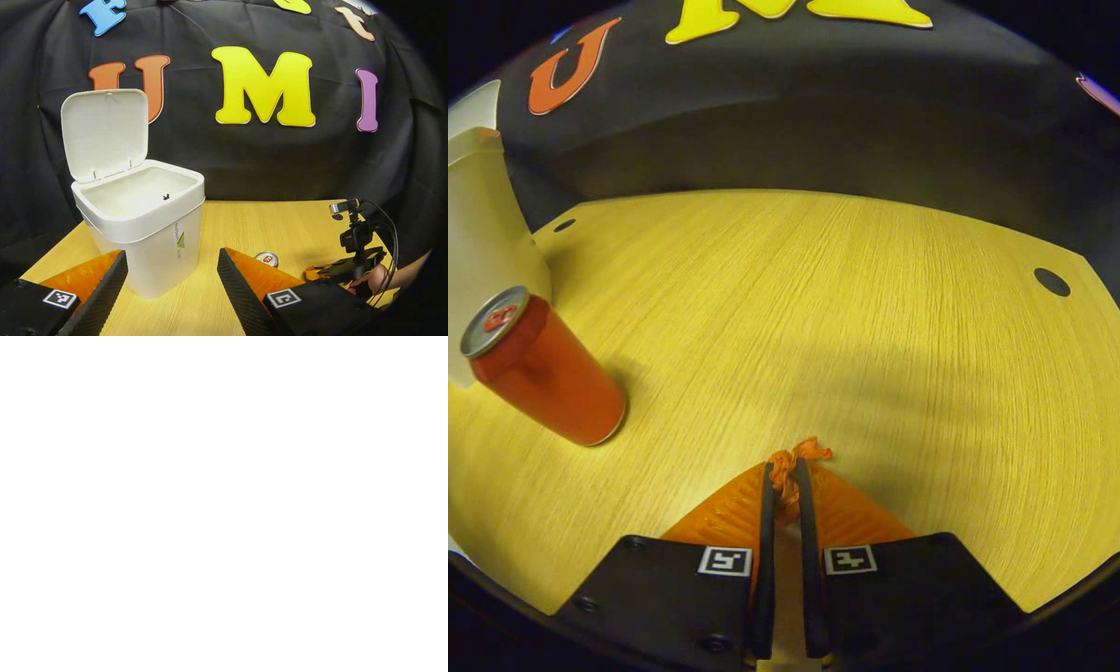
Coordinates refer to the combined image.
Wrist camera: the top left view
<question>What's the camera depth reading for the white garbage bin at x=145, y=223?</question>
<answer>Somewhere near 21.2 cm.</answer>
<question>How far away from the viewer does the surface at x=163, y=101 sit?</question>
<answer>Roughly 56.0 cm from the viewpoint.</answer>
<question>What's the length of the vector from the surface at x=189, y=111 to the white garbage bin at x=145, y=223?</question>
<answer>Best guess: 46.2 cm.</answer>
